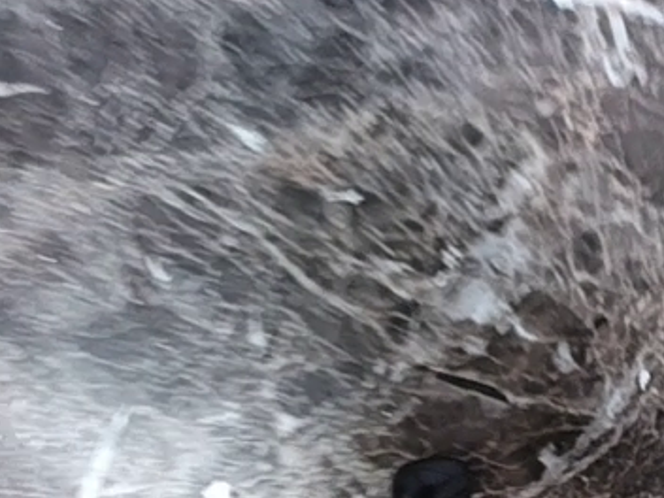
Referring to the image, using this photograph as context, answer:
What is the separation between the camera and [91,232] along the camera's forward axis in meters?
0.166

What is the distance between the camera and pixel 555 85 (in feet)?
0.486

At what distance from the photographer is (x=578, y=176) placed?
5.65 inches

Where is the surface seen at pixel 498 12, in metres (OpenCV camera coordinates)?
(0.042, -0.060, 0.154)

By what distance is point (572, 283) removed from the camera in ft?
0.458

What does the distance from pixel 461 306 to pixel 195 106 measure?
0.085m

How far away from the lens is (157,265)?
0.160 metres

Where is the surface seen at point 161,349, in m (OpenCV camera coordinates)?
(-0.042, 0.025, 0.156)

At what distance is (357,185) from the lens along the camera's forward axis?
0.153 metres

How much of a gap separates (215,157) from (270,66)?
28mm

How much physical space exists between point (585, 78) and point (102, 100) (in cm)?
13.0

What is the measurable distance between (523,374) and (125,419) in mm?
97

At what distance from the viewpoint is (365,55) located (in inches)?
6.26

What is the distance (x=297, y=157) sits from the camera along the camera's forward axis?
158mm

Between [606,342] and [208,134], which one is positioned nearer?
[606,342]

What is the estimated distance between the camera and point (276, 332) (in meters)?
0.151

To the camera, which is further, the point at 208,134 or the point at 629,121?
the point at 208,134

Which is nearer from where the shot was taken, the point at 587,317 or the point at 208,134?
the point at 587,317

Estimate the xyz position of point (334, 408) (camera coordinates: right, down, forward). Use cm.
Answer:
(0.0, 3.6, 14.5)
